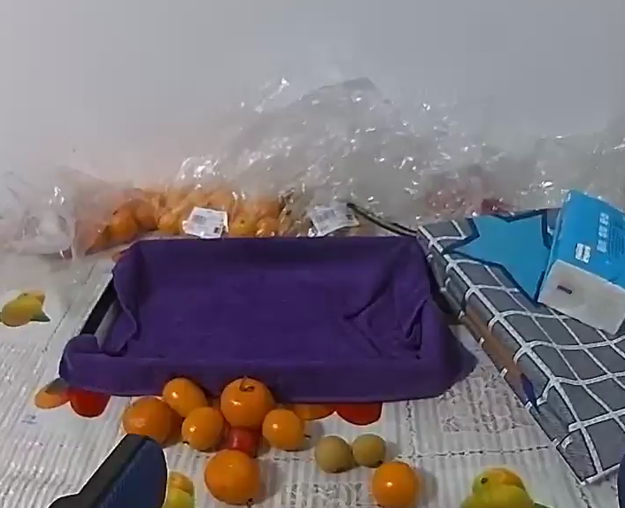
Input: I'd like to know which is nearer the camera: the surface at 596,479 or the surface at 256,327.
Output: surface at 596,479
Input: what is distance of the surface at 4,250 to the camera
[mm] Roughly is fine.
Output: 566
Input: Work out how far the surface at 33,239 is from the camera's viewpoint. [mm] Roughly is fine.
Output: 616
